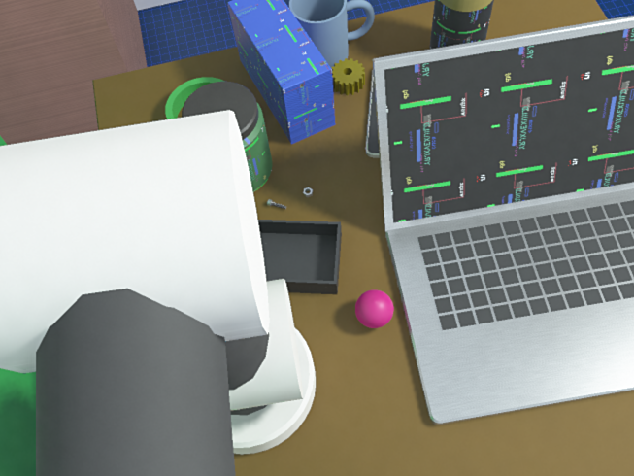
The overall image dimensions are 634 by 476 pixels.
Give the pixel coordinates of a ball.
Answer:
(374, 309)

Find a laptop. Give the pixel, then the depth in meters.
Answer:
(544, 213), 0.760 meters

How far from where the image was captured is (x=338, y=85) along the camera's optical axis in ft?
2.850

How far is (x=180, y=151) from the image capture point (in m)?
0.282

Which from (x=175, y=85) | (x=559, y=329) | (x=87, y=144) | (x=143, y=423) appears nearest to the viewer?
(x=143, y=423)

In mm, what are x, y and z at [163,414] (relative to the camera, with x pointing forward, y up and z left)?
(266, -69, 60)

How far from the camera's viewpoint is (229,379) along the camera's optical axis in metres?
0.513

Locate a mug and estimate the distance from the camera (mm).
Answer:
(325, 8), 882 mm

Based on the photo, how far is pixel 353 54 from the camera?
90.7 centimetres

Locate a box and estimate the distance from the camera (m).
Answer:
(283, 63), 0.774 m

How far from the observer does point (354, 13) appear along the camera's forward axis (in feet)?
6.334

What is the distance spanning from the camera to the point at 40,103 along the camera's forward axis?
1.522m

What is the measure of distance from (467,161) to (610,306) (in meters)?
0.208

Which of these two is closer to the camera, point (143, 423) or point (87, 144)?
point (143, 423)

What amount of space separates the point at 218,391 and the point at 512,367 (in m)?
0.457

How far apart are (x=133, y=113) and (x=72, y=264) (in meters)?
0.651

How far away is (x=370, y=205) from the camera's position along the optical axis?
2.602 ft

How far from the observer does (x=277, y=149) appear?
0.841m

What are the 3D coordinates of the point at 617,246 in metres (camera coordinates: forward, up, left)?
(0.734, -0.009, -0.322)

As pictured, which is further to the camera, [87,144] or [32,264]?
[87,144]

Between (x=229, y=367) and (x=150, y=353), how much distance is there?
21.1 centimetres
